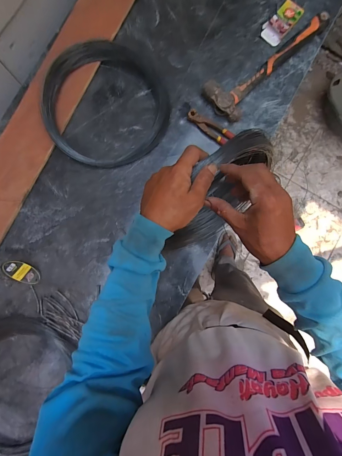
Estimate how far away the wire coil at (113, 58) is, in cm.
60.1
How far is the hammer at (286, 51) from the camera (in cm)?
62.8
